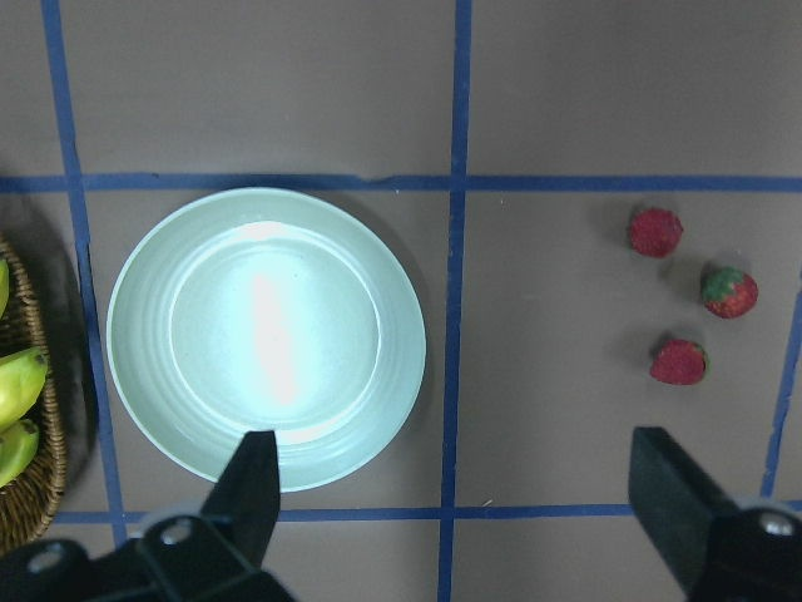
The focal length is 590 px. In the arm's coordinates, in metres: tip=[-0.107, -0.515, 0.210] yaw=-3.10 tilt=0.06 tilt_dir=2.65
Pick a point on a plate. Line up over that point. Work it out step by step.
Plate: pixel (263, 312)
Going straight down, the gripper lands at: (417, 275)
Offset right in the image ≈ -0.100 m
Offset up in the image ≈ -0.021 m
Image right, in the arm's axes = (cos(yaw), sin(yaw)) = (cos(-3.10), sin(-3.10)) = (-0.999, -0.042)
Image up, in the arm's axes = (-sin(yaw), cos(yaw)) = (0.042, -0.999)
Move = offset right * image right + offset up * image up = -0.100 * (-0.999, -0.042) + (-0.021) * (0.042, -0.999) = (0.099, 0.025) m
Target = tip + move = (-0.107, -0.515) + (0.099, 0.025) = (-0.008, -0.490) m
Length of the move = sqrt(0.099^2 + 0.025^2) = 0.102 m
Lined up before moving (within 0.02 m)? 0.102 >= 0.02, so no
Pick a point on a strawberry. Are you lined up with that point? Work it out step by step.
Strawberry: pixel (728, 289)
Going straight down, the gripper lands at: (417, 275)
Offset right in the image ≈ 0.194 m
Offset up in the image ≈ -0.009 m
Image right, in the arm's axes = (cos(yaw), sin(yaw)) = (cos(-3.10), sin(-3.10)) = (-0.999, -0.042)
Image up, in the arm's axes = (-sin(yaw), cos(yaw)) = (0.042, -0.999)
Move = offset right * image right + offset up * image up = 0.194 * (-0.999, -0.042) + (-0.009) * (0.042, -0.999) = (-0.194, 0.001) m
Target = tip + move = (-0.107, -0.515) + (-0.194, 0.001) = (-0.301, -0.514) m
Length of the move = sqrt((-0.194)^2 + 0.001^2) = 0.194 m
Lined up (within 0.02 m)? 0.194 >= 0.02, so no
